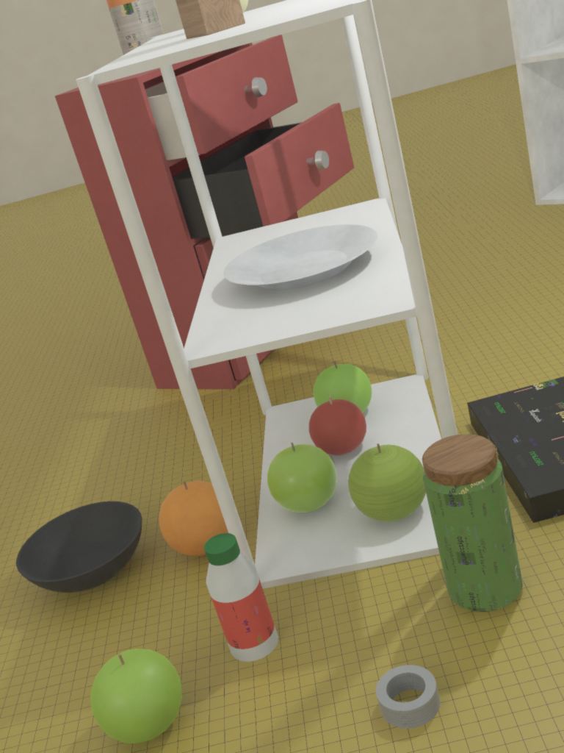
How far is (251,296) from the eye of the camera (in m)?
0.927

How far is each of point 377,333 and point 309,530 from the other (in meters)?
0.526

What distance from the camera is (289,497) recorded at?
976 millimetres

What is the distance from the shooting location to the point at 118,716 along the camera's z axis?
735mm

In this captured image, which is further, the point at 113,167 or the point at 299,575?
the point at 299,575

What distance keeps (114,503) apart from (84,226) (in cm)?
180.7

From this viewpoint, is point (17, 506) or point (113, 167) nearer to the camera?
point (113, 167)

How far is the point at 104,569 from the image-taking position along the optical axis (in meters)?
0.956

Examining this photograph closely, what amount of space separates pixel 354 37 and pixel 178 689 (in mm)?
746

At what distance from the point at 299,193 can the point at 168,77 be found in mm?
275

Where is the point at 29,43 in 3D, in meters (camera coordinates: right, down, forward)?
(-0.905, -1.195, 3.233)

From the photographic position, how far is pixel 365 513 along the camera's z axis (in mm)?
937

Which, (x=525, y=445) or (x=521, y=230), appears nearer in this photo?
(x=525, y=445)

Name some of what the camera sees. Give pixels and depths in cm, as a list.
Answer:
- jar (472, 522): 76.0 cm
- bottle (239, 599): 79.9 cm

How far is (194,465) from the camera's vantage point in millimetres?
1192

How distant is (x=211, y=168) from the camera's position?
136.2 centimetres

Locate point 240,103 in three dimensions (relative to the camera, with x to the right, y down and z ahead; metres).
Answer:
(-0.059, -0.388, 1.282)

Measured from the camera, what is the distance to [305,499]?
0.974 m
